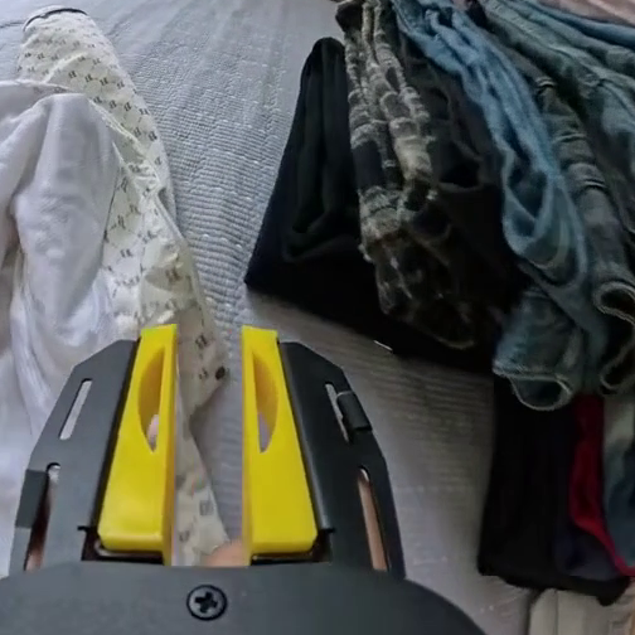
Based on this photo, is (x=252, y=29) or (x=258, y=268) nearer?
(x=258, y=268)

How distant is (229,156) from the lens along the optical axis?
39.6cm

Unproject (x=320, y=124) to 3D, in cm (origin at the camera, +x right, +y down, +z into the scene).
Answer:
(1.2, -19.5, 33.5)

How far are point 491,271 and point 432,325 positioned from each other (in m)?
0.12

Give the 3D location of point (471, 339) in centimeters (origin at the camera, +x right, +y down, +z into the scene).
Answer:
(14.9, 2.0, 33.2)

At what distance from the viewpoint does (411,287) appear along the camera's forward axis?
265 millimetres

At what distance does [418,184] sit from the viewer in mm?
231

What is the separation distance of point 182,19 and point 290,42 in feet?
0.73

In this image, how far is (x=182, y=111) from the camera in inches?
15.82

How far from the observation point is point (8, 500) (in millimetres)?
160

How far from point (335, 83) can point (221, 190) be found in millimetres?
172

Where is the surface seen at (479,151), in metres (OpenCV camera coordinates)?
(0.100, -0.094, 0.192)

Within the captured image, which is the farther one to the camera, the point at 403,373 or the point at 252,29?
the point at 252,29

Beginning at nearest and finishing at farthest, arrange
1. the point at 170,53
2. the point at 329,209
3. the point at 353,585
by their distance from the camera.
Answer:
1. the point at 353,585
2. the point at 329,209
3. the point at 170,53

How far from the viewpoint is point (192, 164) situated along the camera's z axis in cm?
36.9

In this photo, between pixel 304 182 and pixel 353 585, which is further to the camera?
pixel 304 182

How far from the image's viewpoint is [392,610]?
0.152 ft

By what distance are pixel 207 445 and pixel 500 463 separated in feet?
1.04

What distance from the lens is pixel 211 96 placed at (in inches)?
17.17

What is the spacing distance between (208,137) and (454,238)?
1.066 feet

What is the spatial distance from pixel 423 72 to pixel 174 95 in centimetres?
34.1

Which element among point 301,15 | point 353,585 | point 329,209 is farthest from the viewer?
point 301,15

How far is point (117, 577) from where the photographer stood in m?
0.04
